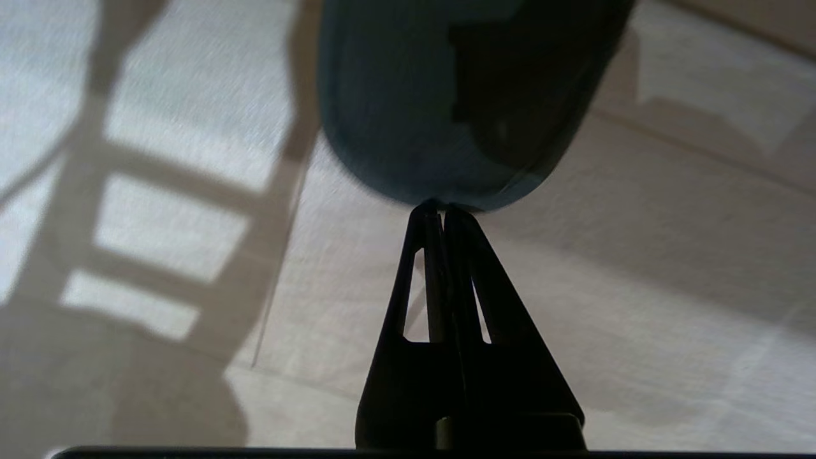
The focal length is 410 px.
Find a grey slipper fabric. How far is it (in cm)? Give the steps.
Location: (457, 80)
Edge pixels: (320, 105), (588, 105)
Apparent size = 588 - 320 = 268 px
True size ≈ 12.0 cm
Distance = focal length × true size / apparent size = 410 × 12.0 / 268 = 18.4 cm
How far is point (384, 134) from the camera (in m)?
0.18
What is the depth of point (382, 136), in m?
0.18
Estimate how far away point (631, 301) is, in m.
0.21
